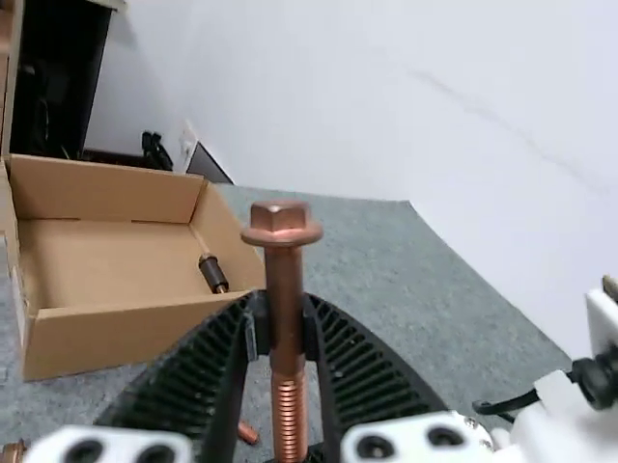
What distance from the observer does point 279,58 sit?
1010mm

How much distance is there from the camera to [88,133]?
1.34 meters

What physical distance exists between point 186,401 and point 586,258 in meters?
0.67

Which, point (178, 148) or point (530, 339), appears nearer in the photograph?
point (530, 339)

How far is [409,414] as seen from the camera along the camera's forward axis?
80 millimetres

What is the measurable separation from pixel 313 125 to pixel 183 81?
577 millimetres

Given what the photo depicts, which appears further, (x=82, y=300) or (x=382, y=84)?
(x=382, y=84)

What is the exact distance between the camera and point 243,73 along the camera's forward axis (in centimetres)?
111.1

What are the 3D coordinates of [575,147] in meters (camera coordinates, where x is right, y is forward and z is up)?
(0.383, 0.604, 0.107)

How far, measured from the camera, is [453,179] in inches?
29.02

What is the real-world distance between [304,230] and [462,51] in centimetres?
70.1

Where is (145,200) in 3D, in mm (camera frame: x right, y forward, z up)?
(-166, 484, 28)

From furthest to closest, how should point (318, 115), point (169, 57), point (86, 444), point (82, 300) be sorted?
point (169, 57), point (318, 115), point (82, 300), point (86, 444)

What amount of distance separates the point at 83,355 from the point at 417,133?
25.30 inches

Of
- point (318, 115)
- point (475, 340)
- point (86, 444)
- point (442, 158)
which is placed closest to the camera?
point (86, 444)

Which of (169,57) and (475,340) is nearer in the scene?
(475,340)

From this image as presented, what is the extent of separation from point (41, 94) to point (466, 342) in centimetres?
123.7

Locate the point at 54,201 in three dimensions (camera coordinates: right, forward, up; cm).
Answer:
(-24.3, 44.2, 2.4)

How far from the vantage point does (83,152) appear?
1.35 meters

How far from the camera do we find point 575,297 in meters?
0.61

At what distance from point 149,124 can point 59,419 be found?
1253 mm

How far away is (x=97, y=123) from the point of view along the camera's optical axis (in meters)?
1.34

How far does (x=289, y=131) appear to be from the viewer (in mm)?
1009
